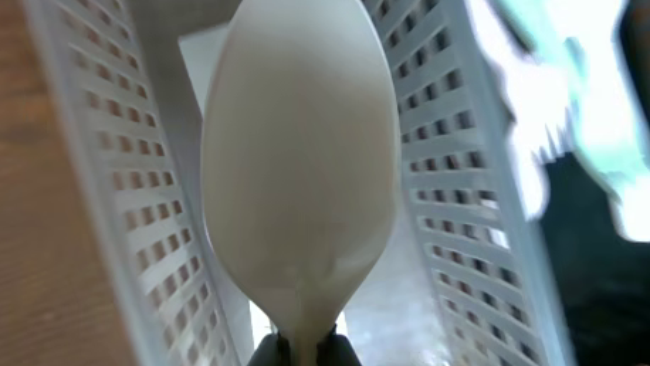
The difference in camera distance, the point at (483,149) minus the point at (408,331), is -8 cm.
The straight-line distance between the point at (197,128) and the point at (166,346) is 11 cm.
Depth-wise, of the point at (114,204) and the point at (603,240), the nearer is the point at (114,204).
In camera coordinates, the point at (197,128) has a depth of 22 cm.
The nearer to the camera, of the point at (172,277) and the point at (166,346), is the point at (166,346).
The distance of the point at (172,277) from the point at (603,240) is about 21 cm.
